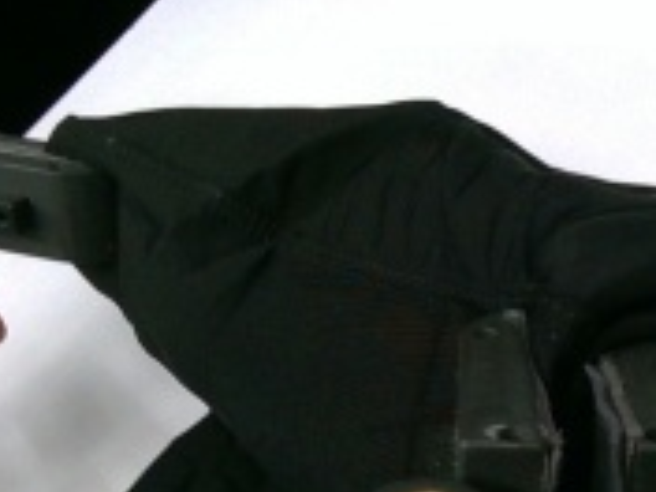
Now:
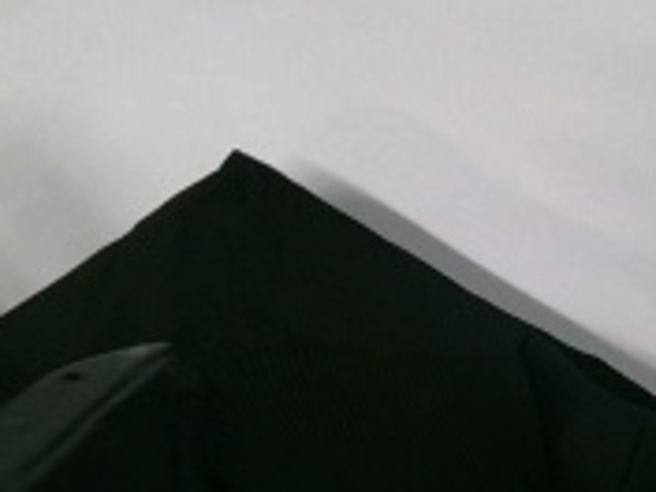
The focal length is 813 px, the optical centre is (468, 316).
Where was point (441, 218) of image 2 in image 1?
hidden
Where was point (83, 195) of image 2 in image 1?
hidden
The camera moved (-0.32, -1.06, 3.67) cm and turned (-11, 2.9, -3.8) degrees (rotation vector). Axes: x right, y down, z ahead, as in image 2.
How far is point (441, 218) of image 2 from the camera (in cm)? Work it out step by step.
Match in image 1: hidden, so can't triangulate
Depth by eye ≈ 19.4 cm
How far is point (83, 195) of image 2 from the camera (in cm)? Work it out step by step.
Match in image 1: hidden, so can't triangulate
Depth by eye ≈ 26.2 cm
